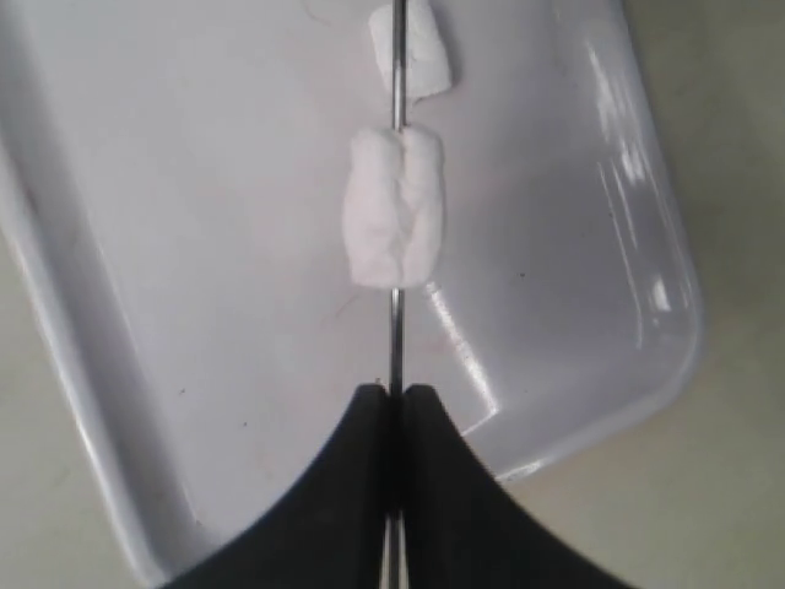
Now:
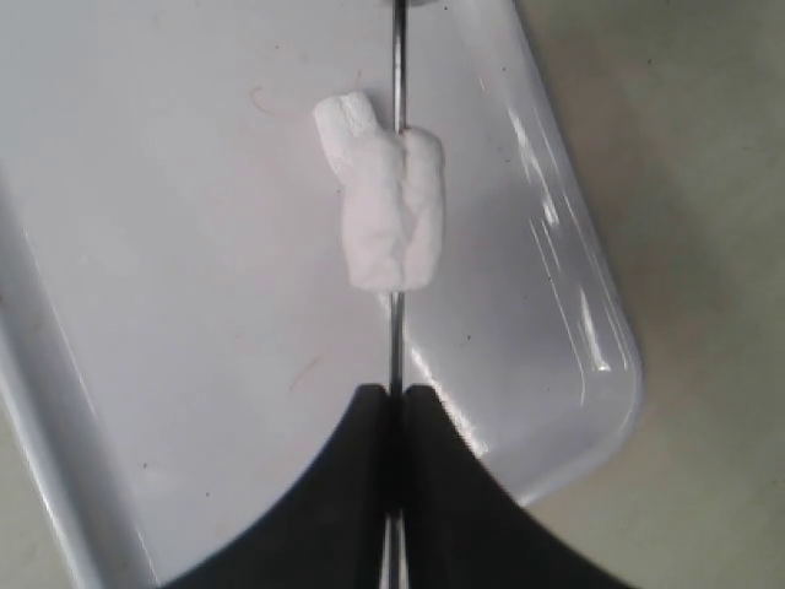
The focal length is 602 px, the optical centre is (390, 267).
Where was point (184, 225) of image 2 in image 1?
[226, 140]
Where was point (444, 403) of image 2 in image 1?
[495, 342]
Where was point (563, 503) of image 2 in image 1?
[613, 451]
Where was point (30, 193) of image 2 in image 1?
[62, 97]
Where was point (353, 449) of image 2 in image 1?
on the gripper
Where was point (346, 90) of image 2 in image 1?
out of view
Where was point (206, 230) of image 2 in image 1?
[249, 147]
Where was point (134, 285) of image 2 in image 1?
[173, 203]
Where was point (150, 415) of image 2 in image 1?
[190, 341]
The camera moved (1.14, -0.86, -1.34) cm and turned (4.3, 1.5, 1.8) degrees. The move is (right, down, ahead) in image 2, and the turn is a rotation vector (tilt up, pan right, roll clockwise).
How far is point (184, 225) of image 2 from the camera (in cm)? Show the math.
Match in image 1: (226, 140)
Lens distortion: small
Without the rotation = (226, 140) rotated by (-4.3, -1.5, -1.8) degrees = (208, 191)
Disparity in y = 191 − 225 = -34 px
Pixels from centre = 191 − 267 = -76 px
Depth = (focal length × move down − pixels from centre × move ahead) ÷ disparity = (602 × (-0.86) − (-76) × (-1.34)) ÷ (-34) = (-517.72 − 101.84) ÷ (-34) = -619.56 ÷ (-34) = 18.2 cm
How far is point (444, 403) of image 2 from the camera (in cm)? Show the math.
Match in image 1: (495, 342)
Lens distortion: small
Without the rotation = (495, 342) rotated by (-4.3, -1.5, -1.8) degrees = (483, 385)
Disparity in x = 483 − 444 = 39 px
Pixels from centre = 483 − 390 = 93 px
Depth = (focal length × move right − pixels from centre × move ahead) ÷ disparity = (602 × 1.14 − 93 × (-1.34)) ÷ 39 = (686.28 − (-124.62)) ÷ 39 = 810.9 ÷ 39 = 20.8 cm
